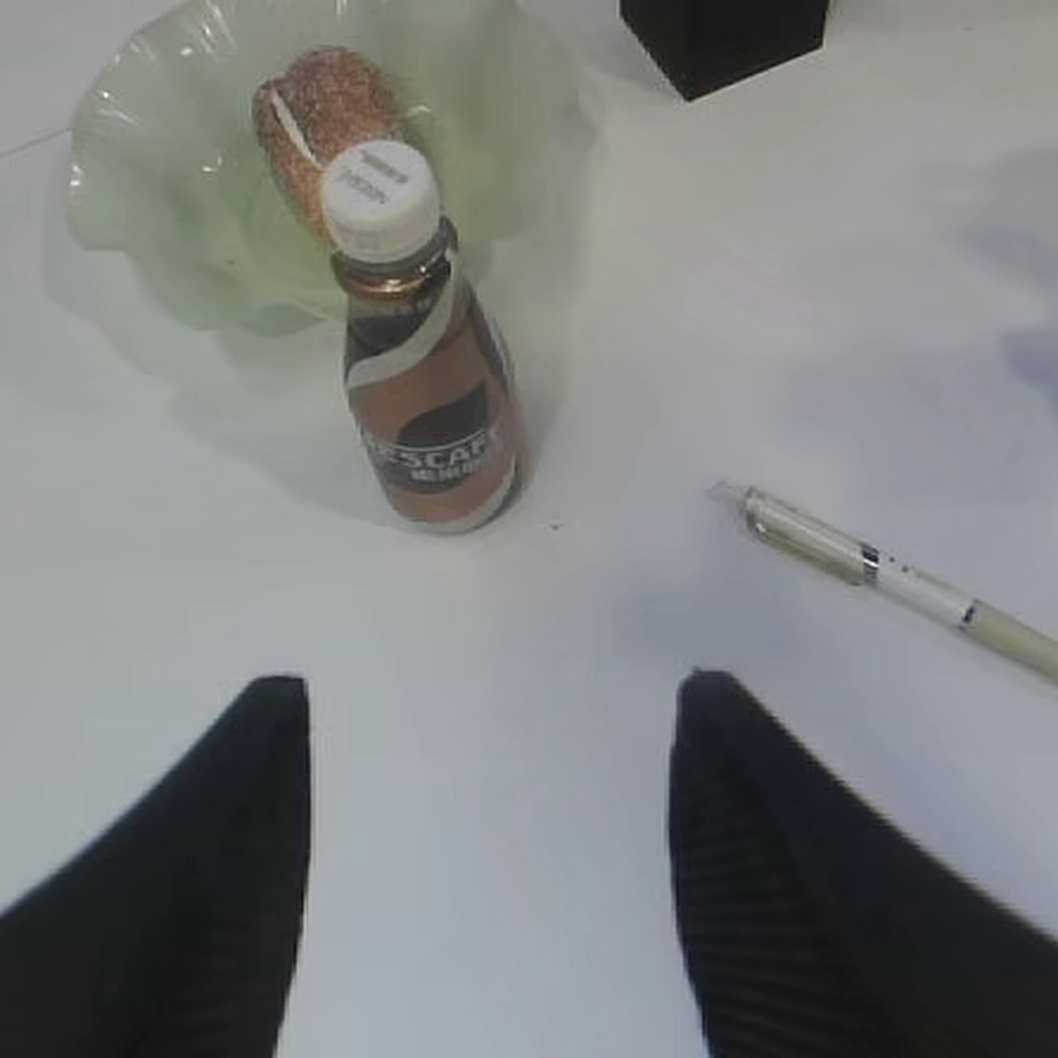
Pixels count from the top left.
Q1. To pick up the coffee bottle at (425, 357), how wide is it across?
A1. ~4.7 cm

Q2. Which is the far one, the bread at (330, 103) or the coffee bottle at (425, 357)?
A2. The bread

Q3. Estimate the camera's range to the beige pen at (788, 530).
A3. ~41.8 cm

